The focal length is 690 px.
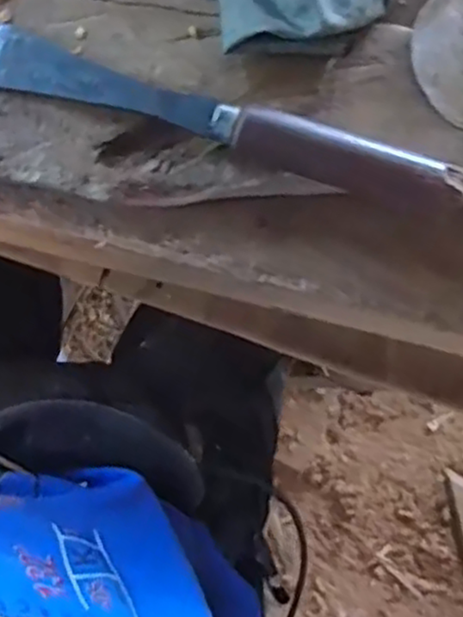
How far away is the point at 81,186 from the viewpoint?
1.196 feet

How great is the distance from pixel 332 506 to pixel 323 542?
0.174 ft

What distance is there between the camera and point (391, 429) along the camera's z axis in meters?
1.180

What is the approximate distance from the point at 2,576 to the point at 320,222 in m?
0.243

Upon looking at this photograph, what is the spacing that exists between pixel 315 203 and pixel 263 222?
0.031 metres

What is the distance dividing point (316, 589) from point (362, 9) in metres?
0.952

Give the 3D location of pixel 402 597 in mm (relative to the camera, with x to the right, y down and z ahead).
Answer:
(237, 409, 1158)

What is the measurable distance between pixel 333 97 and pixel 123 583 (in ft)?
0.914

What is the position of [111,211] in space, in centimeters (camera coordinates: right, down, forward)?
(-7.0, -5.7, 38.8)

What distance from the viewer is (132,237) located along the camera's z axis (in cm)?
39.3

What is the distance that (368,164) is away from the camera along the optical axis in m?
0.357

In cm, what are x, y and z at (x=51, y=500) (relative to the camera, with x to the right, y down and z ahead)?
(-10.3, 10.4, 39.6)

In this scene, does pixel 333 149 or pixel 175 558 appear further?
pixel 175 558

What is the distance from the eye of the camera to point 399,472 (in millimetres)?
1175

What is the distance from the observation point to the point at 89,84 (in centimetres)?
35.9

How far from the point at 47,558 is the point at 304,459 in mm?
828

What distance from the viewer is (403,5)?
0.430 metres

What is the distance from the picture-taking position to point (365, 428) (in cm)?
117.3

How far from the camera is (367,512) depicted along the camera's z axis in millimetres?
1162
